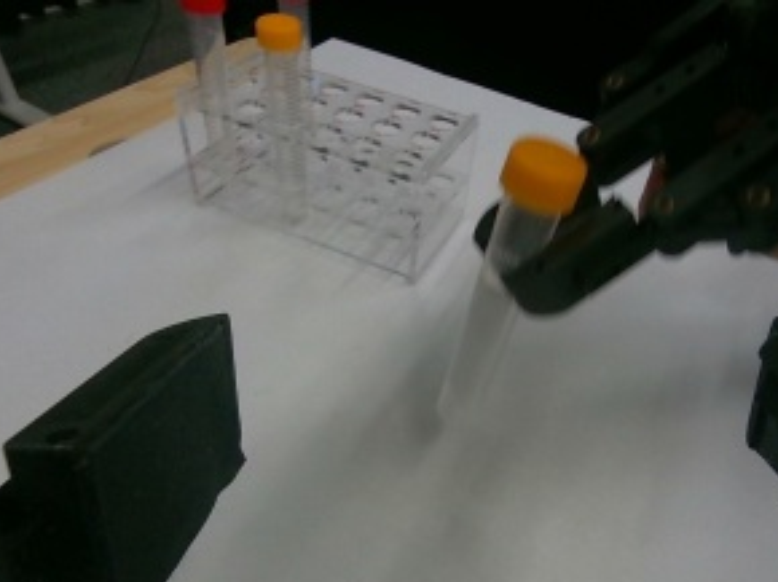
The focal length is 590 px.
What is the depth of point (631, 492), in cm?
26.2
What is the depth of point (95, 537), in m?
0.061
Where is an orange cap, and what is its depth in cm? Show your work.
Position in the image: (545, 167)
Opposite edges: (508, 161), (577, 191)
Size in the image = sqrt((577 - 508)^2 + (191 - 161)^2) = 75 px
Actual size ≈ 2.0 cm
Distance = focal length * actual size / size in the image = 590 * 2.0 / 75 = 15.7 cm
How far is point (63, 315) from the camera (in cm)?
29.5
